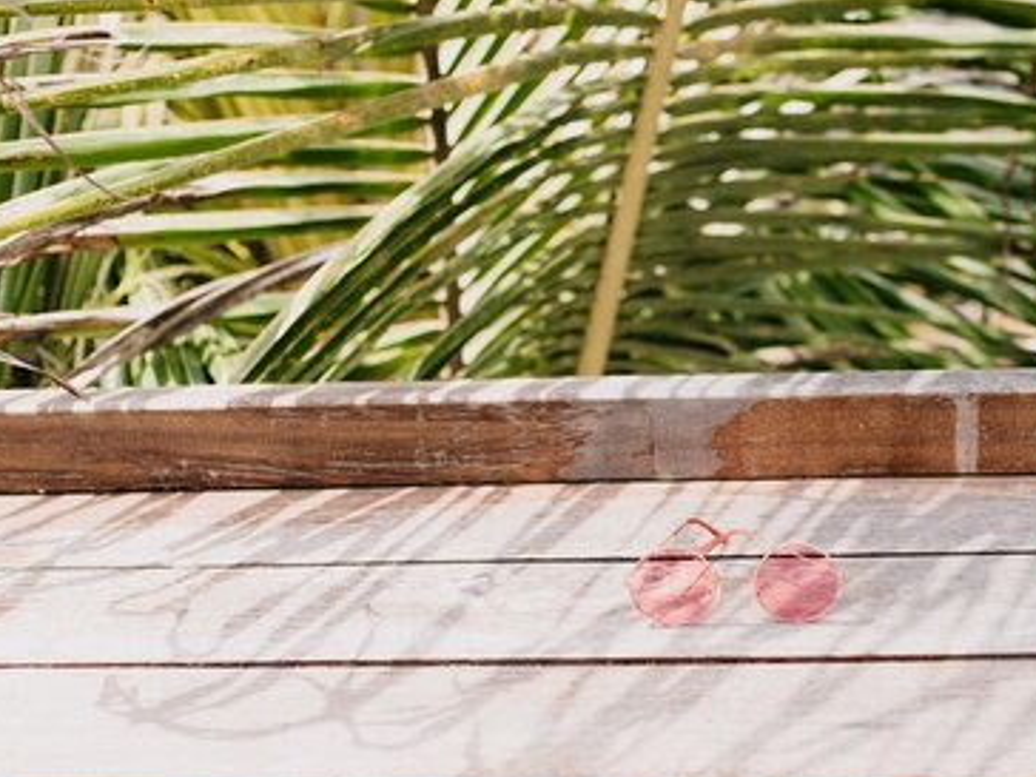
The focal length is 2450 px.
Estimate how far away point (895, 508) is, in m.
1.72
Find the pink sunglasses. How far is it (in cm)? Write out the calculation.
Pixel: (698, 587)
Endpoints: (627, 579), (841, 582)
Size in the image = sqrt((841 - 627)^2 + (582 - 579)^2) = 214 px
Actual size ≈ 14.0 cm
Depth = focal length * actual size / size in the image = 2450 * 14.0 / 214 = 160.3 cm
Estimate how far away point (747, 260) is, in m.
2.23
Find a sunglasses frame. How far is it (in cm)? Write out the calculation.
Pixel: (710, 567)
Endpoints: (633, 567), (846, 582)
Size in the image = sqrt((846 - 633)^2 + (582 - 567)^2) = 214 px
Actual size ≈ 14.6 cm
Depth = focal length * actual size / size in the image = 2450 * 14.6 / 214 = 167.1 cm
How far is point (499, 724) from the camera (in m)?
1.48
